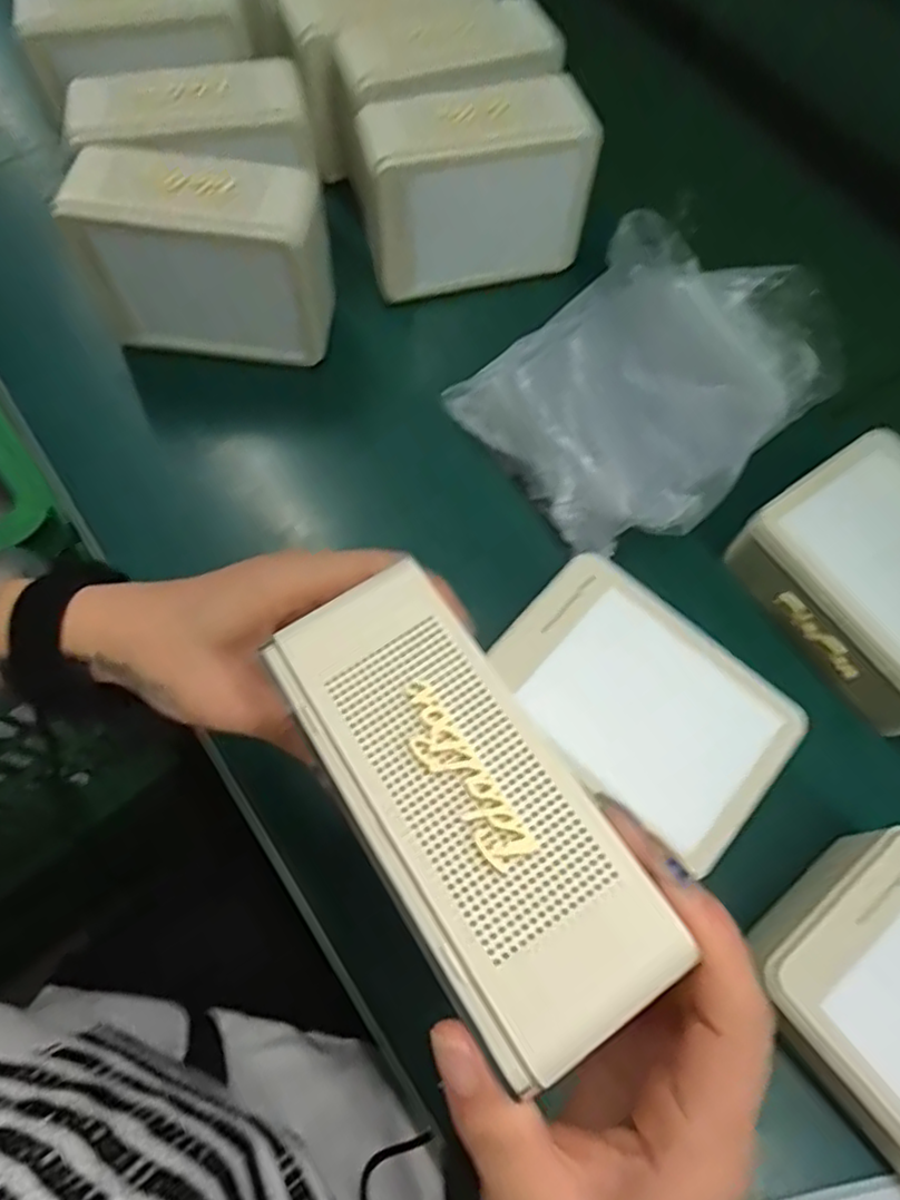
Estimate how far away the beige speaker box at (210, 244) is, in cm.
43.6
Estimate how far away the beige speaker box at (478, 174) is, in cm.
45.9
